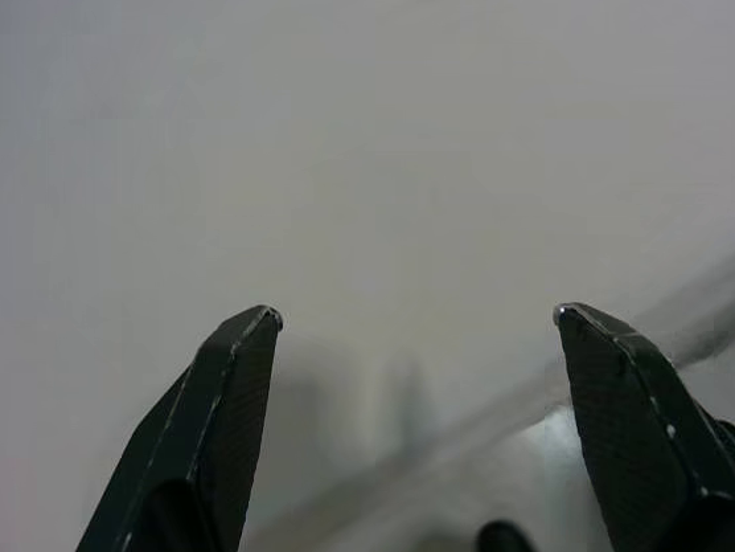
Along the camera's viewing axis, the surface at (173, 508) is 7 centimetres out.
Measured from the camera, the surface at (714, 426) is 7 centimetres away.
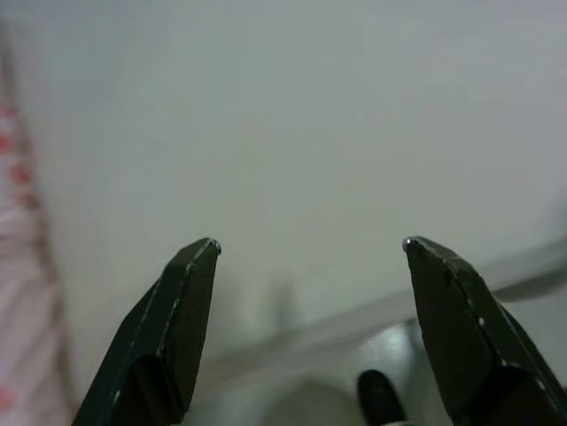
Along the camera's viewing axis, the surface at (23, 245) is 32 centimetres out.
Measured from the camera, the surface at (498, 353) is 7 centimetres away.
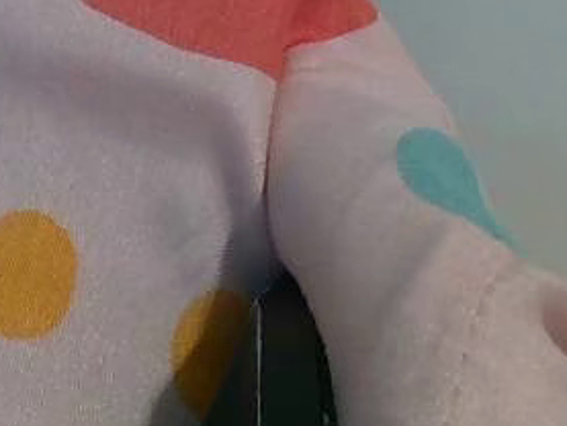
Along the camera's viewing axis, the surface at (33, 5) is 9 centimetres out.
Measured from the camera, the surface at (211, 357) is 9 centimetres away.
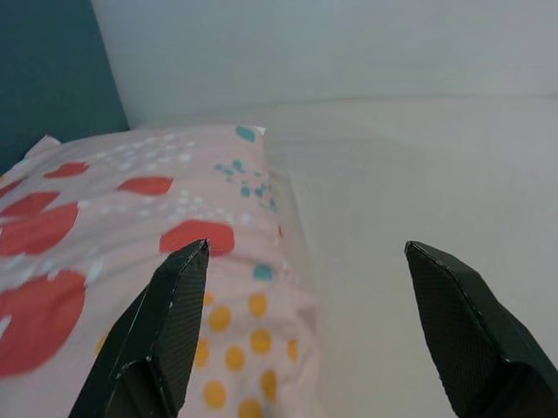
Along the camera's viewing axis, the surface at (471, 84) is 86 centimetres out.
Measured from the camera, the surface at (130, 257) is 24 centimetres away.
